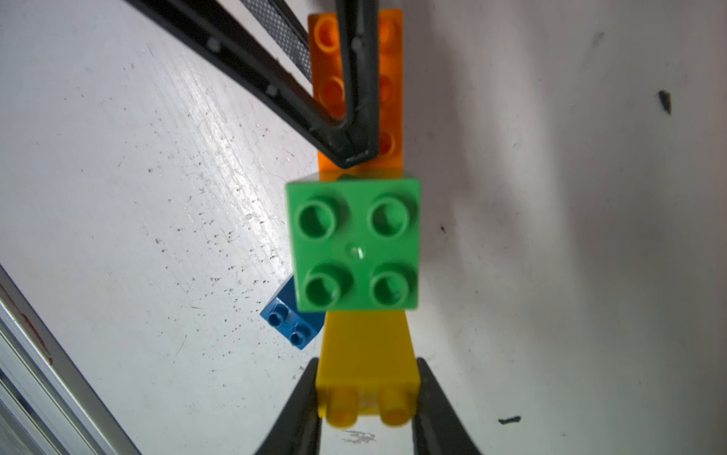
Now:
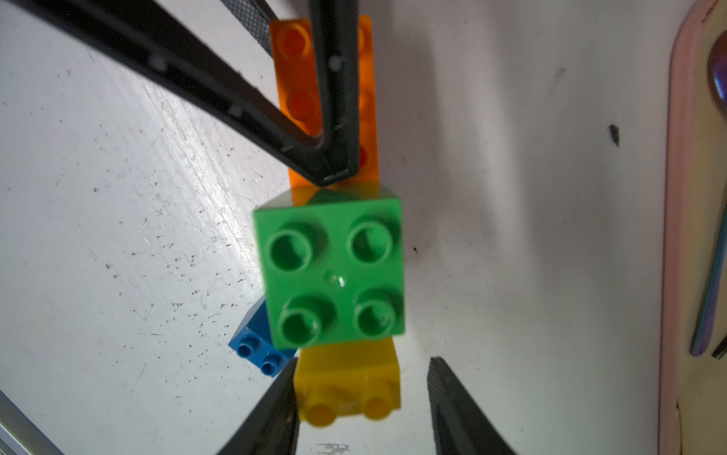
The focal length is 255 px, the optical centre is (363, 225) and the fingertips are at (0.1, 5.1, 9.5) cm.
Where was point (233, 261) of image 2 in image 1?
[266, 238]
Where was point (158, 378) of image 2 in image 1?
[196, 351]
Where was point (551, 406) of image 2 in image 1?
[595, 410]
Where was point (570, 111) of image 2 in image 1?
[611, 78]
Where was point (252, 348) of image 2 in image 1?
[281, 318]
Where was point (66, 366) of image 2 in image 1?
[120, 334]
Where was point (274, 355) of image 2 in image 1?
[302, 327]
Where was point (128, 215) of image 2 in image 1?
[175, 193]
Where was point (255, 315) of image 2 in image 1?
[284, 287]
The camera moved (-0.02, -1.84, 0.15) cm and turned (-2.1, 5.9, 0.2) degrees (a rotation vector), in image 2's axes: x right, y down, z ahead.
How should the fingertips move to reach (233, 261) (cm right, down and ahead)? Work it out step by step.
In image 1: (266, 238)
Lens distortion: small
Corrected for the turn = (266, 238) rotated by (2.1, -5.9, -0.2) degrees = (235, 229)
Parallax in y = 229 - 261 = -32 px
Pixels from centre = 229 - 225 = 4 px
Depth = (focal length * move down - pixels from centre * move ahead) / parallax = (255 * (-1.84) - 4 * 0.15) / (-32) = (-469.2 - 0.6) / (-32) = -469.8 / (-32) = 14.7 cm
Right of the camera ~ -7.5 cm
Down from the camera ~ 1.9 cm
From the fingertips = (right, down, depth) - fingertips = (-7.5, 1.9, 14.7) - (0.1, 5.1, 9.5) = (-7.6, -3.2, 5.2) cm
Between the fingers? no
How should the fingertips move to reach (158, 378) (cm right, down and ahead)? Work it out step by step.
In image 1: (196, 351)
Lens distortion: small
Corrected for the turn = (196, 351) rotated by (2.1, -5.9, -0.2) degrees = (160, 349)
Parallax in y = 349 - 378 = -29 px
Pixels from centre = 349 - 225 = 124 px
Depth = (focal length * move down - pixels from centre * move ahead) / parallax = (255 * (-1.84) - 124 * 0.15) / (-29) = (-469.2 - 18.6) / (-29) = -487.8 / (-29) = 16.8 cm
Right of the camera ~ -13.6 cm
Down from the camera ~ 9.5 cm
From the fingertips = (right, down, depth) - fingertips = (-13.6, 9.5, 16.8) - (0.1, 5.1, 9.5) = (-13.7, 4.4, 7.3) cm
Between the fingers? no
